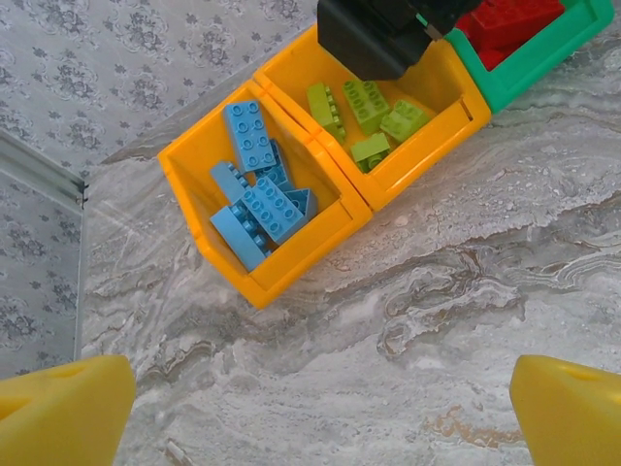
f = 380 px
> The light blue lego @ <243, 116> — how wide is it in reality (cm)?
3.4 centimetres
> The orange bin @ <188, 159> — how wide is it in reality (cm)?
11.9 centimetres
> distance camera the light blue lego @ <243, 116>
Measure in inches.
13.8 inches
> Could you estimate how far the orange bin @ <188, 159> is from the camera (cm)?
37.7 centimetres
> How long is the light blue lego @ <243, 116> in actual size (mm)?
61 millimetres
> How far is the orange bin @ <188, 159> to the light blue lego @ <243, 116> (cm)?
7.3 centimetres
